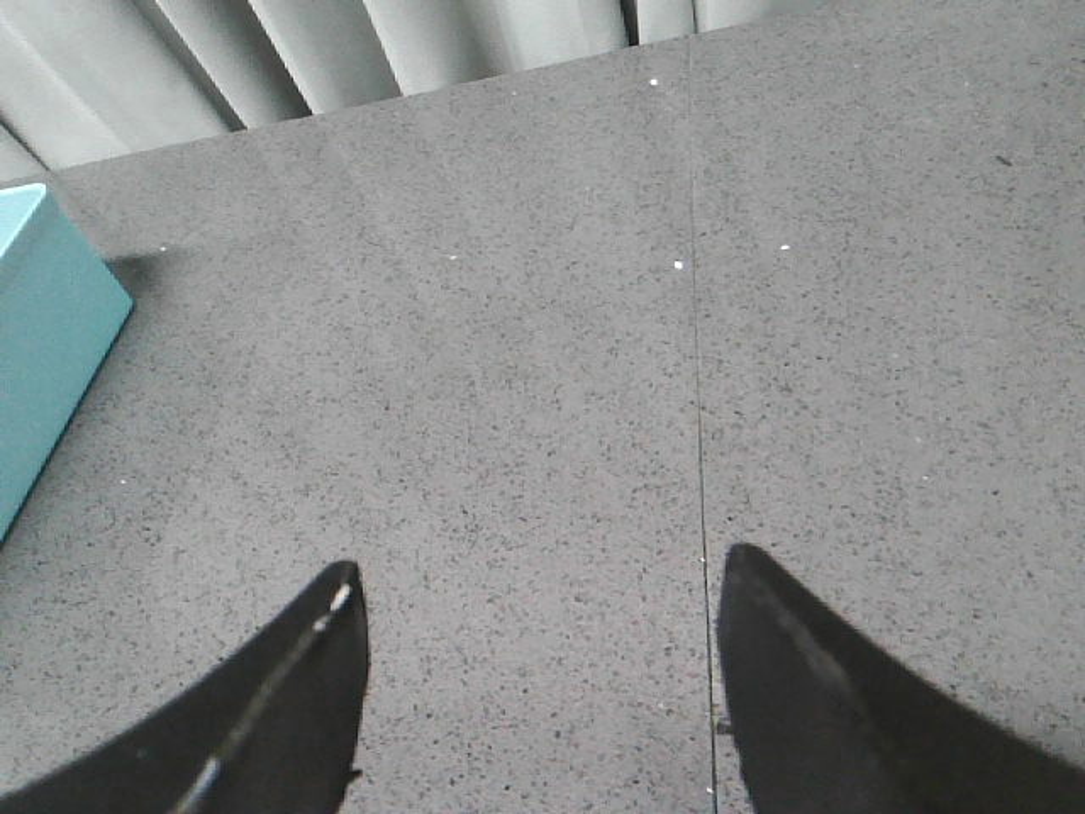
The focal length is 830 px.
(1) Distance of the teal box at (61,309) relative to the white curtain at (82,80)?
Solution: 263 mm
